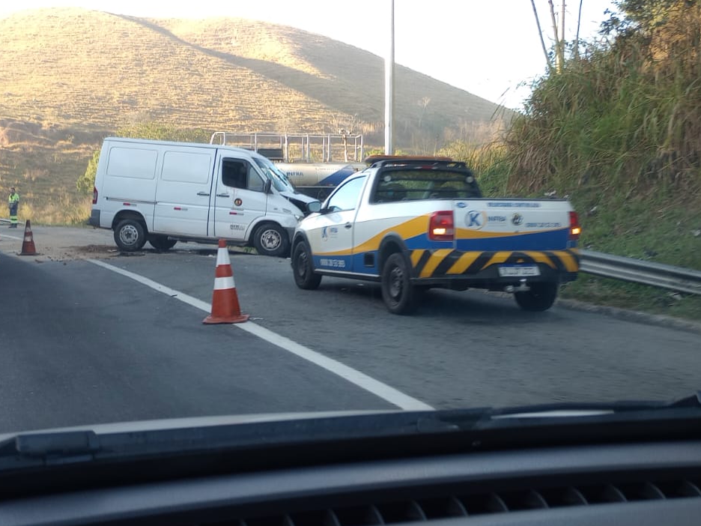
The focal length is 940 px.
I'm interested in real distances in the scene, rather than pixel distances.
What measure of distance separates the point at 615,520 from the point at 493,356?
17.4ft

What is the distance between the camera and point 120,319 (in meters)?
9.75

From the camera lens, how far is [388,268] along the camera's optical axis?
1029 cm

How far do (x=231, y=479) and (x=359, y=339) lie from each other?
235 inches

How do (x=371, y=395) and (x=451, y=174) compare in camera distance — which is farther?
(x=451, y=174)

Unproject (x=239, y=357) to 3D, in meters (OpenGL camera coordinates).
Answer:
(-0.90, -0.77, -7.56)

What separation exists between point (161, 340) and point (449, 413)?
5.80 m

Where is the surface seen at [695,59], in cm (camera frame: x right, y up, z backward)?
(544, 321, -1503)

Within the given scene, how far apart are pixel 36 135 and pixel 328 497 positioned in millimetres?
72305

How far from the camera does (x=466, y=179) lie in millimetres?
11620

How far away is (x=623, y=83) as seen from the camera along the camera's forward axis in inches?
636

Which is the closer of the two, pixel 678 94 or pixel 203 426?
pixel 203 426

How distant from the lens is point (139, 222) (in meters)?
19.6

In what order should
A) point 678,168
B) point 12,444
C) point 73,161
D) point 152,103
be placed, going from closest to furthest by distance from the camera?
point 12,444, point 678,168, point 73,161, point 152,103

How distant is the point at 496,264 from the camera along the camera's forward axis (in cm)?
952

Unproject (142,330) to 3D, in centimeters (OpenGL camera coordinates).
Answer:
(-201, -66, -901)

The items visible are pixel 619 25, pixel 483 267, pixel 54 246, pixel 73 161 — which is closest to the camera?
pixel 483 267

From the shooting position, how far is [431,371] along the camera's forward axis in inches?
278

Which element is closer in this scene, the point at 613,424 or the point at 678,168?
the point at 613,424

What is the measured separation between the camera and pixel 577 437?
118 inches

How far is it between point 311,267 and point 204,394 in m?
6.29

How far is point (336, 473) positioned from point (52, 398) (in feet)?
13.0

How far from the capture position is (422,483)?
259cm
